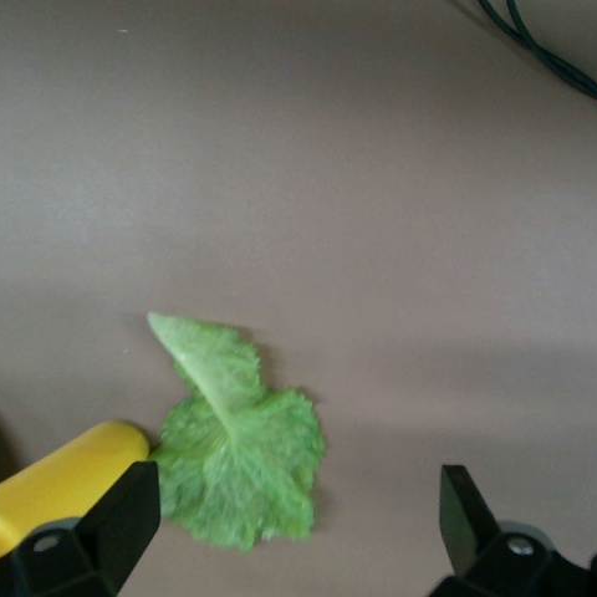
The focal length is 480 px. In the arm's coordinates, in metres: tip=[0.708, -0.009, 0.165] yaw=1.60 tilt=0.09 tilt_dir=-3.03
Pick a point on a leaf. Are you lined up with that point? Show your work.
Leaf: at (236, 445)
Going straight down, the gripper lands at: (319, 382)
Gap right in the picture ~ -0.053 m
Gap up in the picture ~ -0.036 m
Picture right, in the arm's axes = (cos(yaw), sin(yaw)) = (cos(1.60), sin(1.60)) = (-0.029, 1.000)
Picture up, in the arm's axes = (-sin(yaw), cos(yaw)) = (-1.000, -0.029)
Move = gap right * picture right + gap up * picture up = -0.053 * (-0.029, 1.000) + (-0.036) * (-1.000, -0.029) = (0.038, -0.052) m
New position = tip + move = (0.708, -0.009) + (0.038, -0.052) = (0.746, -0.061) m
Distance to move = sqrt(0.038**2 + (-0.052)**2) = 0.064 m
Lined up (within 0.02 m)? 0.064 >= 0.02, so no
